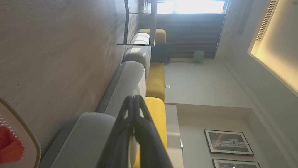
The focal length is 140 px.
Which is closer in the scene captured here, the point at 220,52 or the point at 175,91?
the point at 175,91

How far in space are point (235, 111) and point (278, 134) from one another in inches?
28.21

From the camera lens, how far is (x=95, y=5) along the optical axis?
1097 millimetres

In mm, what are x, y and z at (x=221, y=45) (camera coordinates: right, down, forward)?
(1919, -1047, 3956)

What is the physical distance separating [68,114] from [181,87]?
2689 mm

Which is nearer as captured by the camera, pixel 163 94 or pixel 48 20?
pixel 48 20

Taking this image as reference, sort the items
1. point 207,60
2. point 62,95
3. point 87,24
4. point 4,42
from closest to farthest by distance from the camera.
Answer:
point 4,42
point 62,95
point 87,24
point 207,60

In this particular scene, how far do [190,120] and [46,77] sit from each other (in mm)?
2939

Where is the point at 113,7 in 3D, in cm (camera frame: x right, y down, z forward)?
(-39.0, -84.5, 152.7)

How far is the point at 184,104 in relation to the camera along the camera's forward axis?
9.342ft

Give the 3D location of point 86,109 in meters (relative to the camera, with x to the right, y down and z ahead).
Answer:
(-0.457, 0.183, 1.016)

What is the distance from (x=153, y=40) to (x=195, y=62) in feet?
9.634

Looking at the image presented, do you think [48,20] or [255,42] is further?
[255,42]

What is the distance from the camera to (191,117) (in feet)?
10.385

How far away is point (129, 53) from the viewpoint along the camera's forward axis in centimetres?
205.5

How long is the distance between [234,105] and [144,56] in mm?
1977

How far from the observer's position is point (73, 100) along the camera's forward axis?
2.781ft

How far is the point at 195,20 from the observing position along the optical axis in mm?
3764

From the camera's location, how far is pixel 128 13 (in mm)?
1726

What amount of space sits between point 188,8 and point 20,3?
3890 mm

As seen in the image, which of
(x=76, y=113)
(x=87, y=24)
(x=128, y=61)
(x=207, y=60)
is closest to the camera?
(x=76, y=113)

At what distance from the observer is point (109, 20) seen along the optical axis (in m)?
1.431

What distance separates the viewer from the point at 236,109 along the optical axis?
2766 mm
